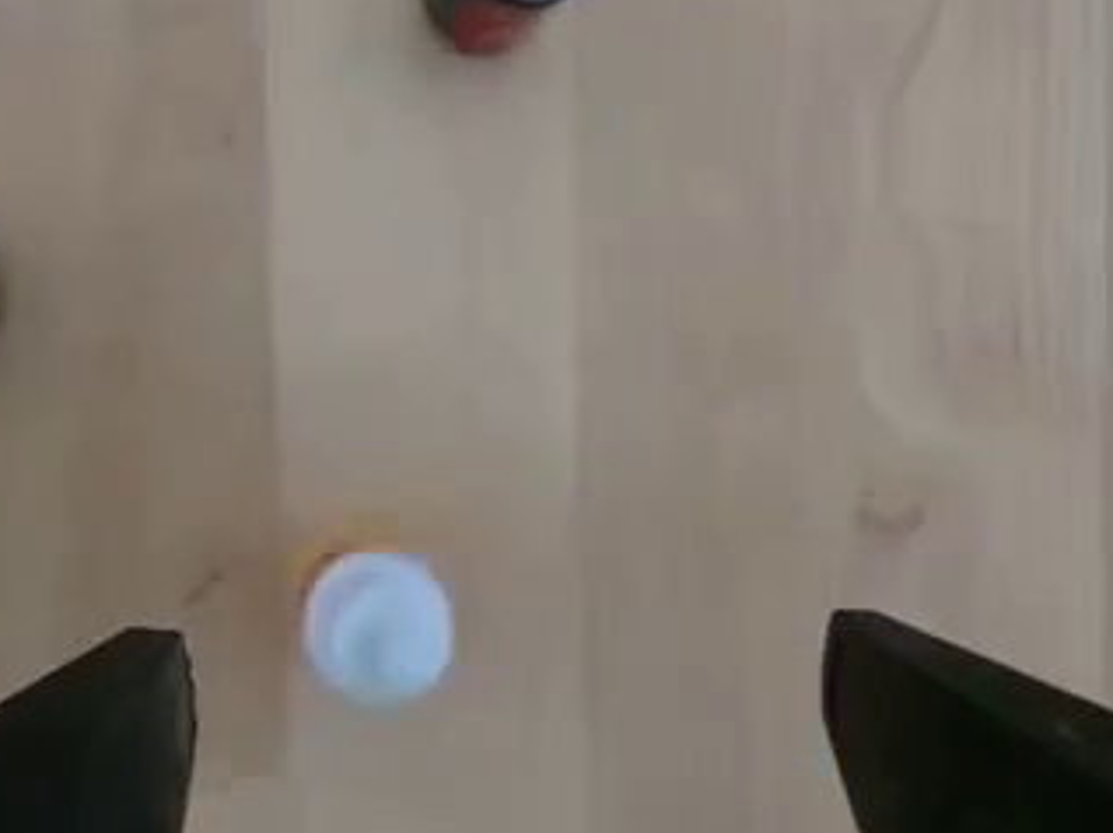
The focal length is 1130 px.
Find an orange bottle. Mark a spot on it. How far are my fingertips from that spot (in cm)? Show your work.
Where the fingertips would meet: at (515, 648), depth ≈ 10.9 cm
Orange bottle: at (383, 628), depth ≈ 12.9 cm
Forward = object depth − fingertip depth = 12.9 − 10.9 = 2.0 cm
Right of the fingertips ≈ -1.3 cm
Down from the fingertips ≈ 0.1 cm
Distance = √(forward² + right² + down²) = √(2.0² + (-1.3)² + 0.1²) = 2.4 cm
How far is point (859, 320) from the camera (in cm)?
18.9
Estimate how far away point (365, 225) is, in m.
0.17
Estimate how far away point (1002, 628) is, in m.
0.20
